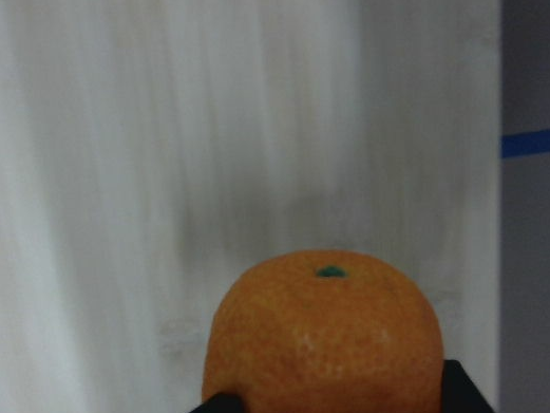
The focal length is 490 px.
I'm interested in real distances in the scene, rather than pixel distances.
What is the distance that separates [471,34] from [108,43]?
15.0 centimetres

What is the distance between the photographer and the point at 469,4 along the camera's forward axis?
203 mm

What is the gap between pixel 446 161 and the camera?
216 millimetres

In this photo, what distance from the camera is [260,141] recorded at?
20.4cm

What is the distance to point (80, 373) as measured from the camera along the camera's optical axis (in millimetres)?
223

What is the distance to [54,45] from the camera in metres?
0.193

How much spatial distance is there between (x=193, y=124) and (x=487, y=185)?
13.3 centimetres

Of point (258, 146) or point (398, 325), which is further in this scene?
point (258, 146)

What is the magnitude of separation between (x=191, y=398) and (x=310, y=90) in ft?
0.493

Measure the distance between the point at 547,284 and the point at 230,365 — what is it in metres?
0.174

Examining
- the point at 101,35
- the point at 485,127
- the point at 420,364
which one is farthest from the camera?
the point at 485,127

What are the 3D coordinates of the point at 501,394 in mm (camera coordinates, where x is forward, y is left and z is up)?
(243, -115, -95)

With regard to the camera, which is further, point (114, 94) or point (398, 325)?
point (114, 94)

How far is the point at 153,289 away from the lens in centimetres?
21.6

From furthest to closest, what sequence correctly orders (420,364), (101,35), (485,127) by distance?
(485,127) > (101,35) > (420,364)

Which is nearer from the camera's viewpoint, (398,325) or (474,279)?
(398,325)

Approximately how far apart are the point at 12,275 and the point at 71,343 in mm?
39

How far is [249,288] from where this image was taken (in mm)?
142

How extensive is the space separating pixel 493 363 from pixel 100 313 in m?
0.189

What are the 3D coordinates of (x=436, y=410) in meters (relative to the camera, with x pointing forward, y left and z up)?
(0.133, -0.045, -0.056)

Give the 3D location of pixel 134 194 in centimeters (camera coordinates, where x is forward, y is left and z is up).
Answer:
(20.6, 5.9, 0.5)

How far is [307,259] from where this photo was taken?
0.499 feet

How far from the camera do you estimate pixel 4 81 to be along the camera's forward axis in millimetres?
196
